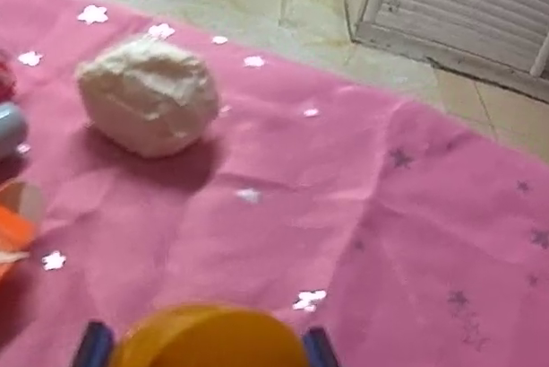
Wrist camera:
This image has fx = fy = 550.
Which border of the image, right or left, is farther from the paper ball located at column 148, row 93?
right
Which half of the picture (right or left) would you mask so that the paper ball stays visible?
right
